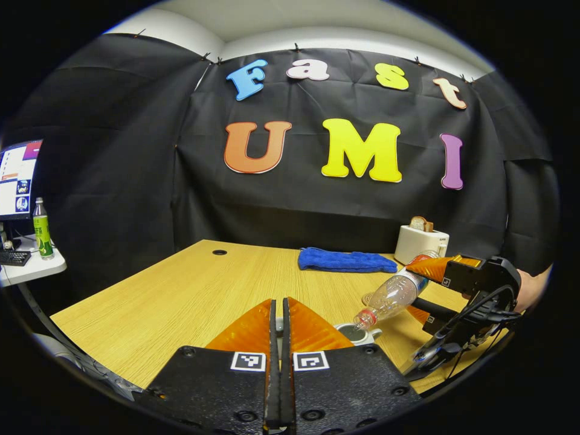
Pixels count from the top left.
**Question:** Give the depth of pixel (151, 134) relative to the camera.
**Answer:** About 24.5 inches.

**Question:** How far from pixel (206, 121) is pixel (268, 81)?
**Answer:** About 16.1 inches.

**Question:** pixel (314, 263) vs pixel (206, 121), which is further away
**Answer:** Pixel (206, 121).

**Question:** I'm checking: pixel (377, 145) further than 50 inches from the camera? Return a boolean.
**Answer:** False

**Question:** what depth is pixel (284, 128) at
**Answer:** About 30.5 inches.

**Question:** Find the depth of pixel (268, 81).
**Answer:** About 30.5 inches.

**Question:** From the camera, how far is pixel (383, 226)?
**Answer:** About 28.0 inches.

